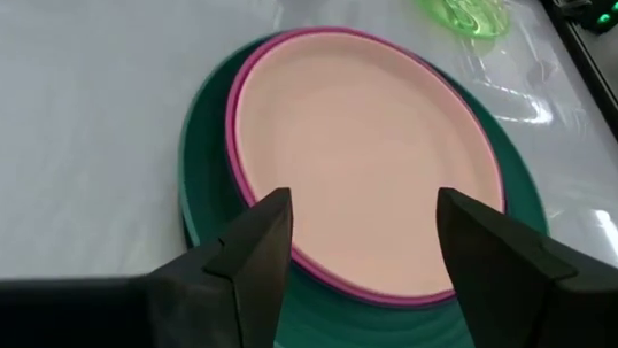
offset from gripper axis to the thin magenta plate seen at (233, 115) (centimeters) = 6.3 left, 0.2 up
forward gap from the jaw tips along the gripper's axis to the thin magenta plate seen at (233, 115) (centimeters) = 10.3
